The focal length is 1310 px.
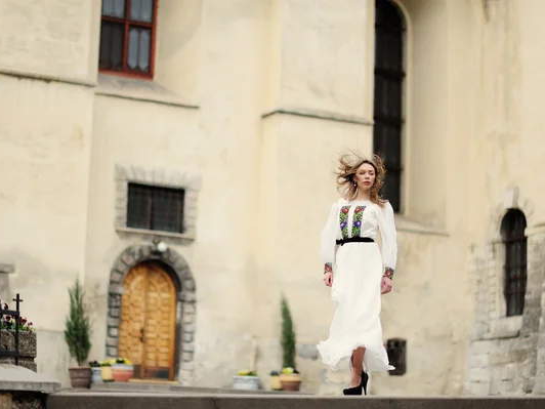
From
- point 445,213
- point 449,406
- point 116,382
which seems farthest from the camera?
point 445,213

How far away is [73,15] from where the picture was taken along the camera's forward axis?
2098 centimetres

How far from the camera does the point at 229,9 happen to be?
22.8m

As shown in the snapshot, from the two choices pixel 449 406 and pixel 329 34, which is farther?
pixel 329 34

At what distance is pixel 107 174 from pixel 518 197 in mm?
7232

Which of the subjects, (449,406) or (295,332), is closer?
(449,406)

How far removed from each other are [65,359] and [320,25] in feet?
24.0

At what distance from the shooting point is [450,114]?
2470cm

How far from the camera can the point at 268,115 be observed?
22.6 m

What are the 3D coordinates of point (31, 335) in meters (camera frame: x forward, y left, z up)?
(11.69, 2.16, -1.17)

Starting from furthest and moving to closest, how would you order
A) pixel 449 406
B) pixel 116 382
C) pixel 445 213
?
pixel 445 213 → pixel 116 382 → pixel 449 406

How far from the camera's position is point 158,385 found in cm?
2102

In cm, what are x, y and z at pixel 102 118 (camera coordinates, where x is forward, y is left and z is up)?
(2157, 279, 142)

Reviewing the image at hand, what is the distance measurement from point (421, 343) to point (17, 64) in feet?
29.2

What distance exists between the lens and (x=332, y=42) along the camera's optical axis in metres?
22.9

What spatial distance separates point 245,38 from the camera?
22.9 metres

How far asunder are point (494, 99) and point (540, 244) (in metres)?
3.19

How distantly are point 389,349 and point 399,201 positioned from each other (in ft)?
10.7

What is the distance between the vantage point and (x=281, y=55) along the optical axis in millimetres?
22533

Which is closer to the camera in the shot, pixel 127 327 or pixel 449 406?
pixel 449 406

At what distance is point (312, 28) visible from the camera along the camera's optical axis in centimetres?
2279

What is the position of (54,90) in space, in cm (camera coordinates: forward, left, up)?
(2068, 344, 180)

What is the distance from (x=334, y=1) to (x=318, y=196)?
3468 millimetres
